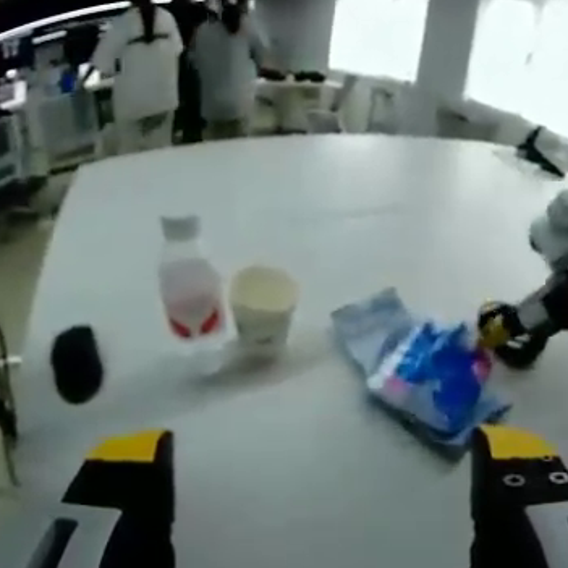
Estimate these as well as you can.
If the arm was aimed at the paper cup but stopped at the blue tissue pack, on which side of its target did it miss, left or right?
right
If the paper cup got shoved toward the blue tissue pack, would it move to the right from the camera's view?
yes
